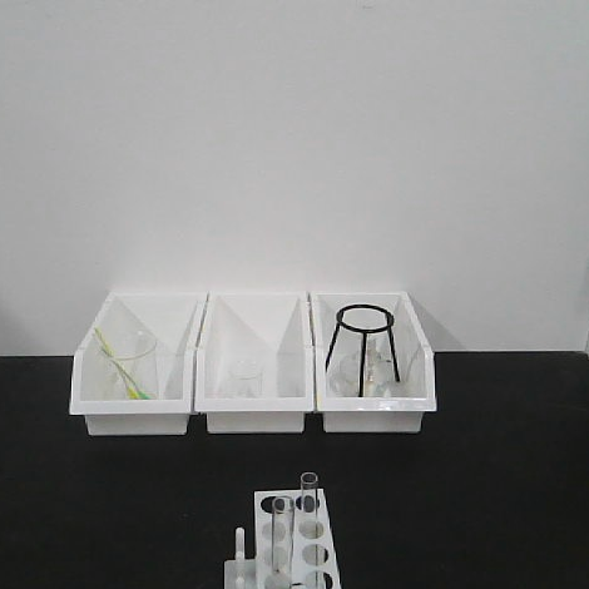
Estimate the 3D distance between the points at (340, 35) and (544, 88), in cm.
29.8
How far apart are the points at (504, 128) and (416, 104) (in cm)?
13.4
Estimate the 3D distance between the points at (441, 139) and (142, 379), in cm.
56.9
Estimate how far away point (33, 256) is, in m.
0.954
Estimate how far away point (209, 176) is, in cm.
90.2
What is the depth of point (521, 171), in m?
0.911
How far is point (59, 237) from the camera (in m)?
0.941
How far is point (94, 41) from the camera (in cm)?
83.2
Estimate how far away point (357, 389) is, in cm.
89.1
